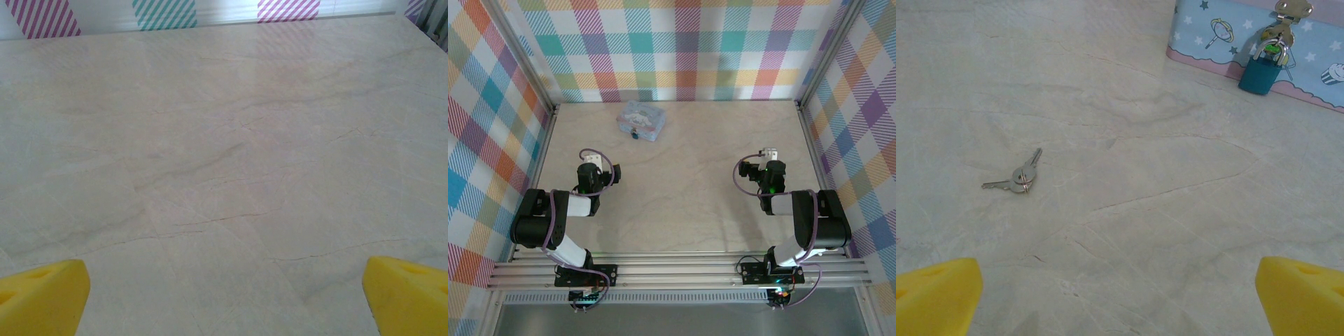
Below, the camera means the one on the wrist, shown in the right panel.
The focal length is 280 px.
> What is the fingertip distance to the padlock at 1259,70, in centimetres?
20.0 cm
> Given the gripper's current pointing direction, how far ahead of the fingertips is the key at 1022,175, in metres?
0.087 m
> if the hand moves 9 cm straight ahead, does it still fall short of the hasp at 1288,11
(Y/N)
Y
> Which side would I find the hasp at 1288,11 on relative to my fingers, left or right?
right
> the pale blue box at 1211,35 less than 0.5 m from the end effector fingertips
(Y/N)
Y
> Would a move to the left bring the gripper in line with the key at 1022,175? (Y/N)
Y
